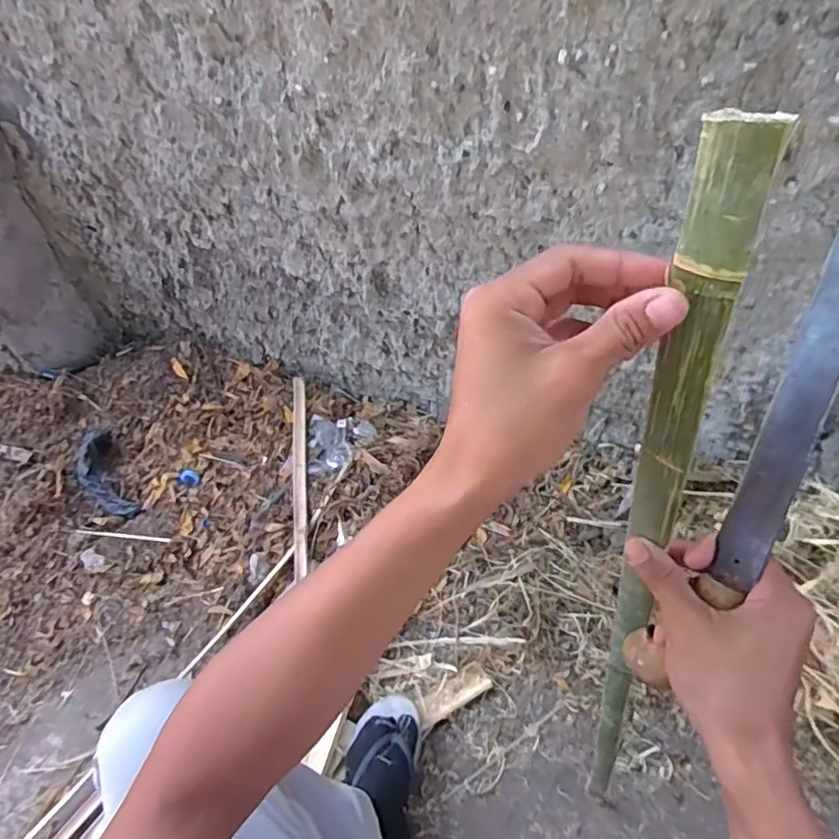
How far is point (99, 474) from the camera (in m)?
1.141
